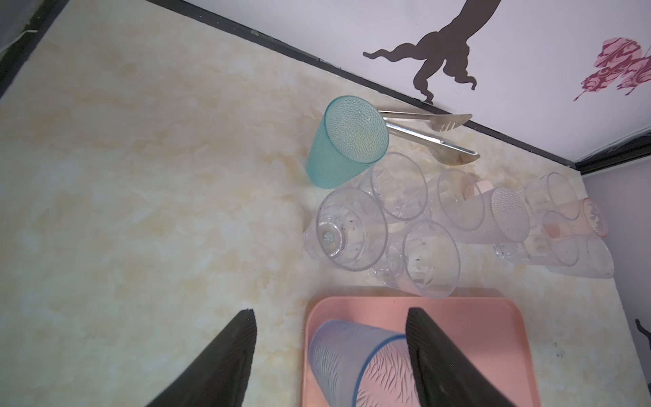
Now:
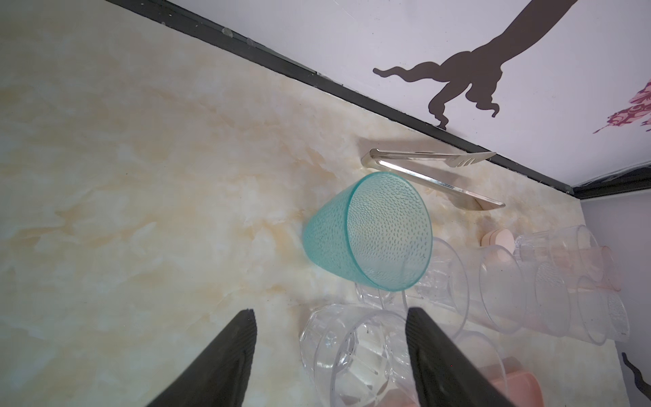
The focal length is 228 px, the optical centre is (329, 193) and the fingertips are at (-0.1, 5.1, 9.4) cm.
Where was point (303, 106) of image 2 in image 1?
[309, 79]
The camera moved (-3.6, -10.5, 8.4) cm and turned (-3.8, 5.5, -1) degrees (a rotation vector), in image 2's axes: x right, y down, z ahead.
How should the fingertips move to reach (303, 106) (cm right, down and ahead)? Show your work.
In image 1: (309, 79)
Lens distortion: small, but non-square pixels can throw off triangulation
Estimated depth ≈ 28.8 cm
Right of the camera ≈ -3.2 cm
Down from the camera ≈ -10.3 cm
From the fingertips = (right, down, depth) − fingertips = (-3.2, -10.3, 28.8) − (-0.1, 5.1, 9.4) = (-3.1, -15.4, 19.4) cm
Between the fingers? no
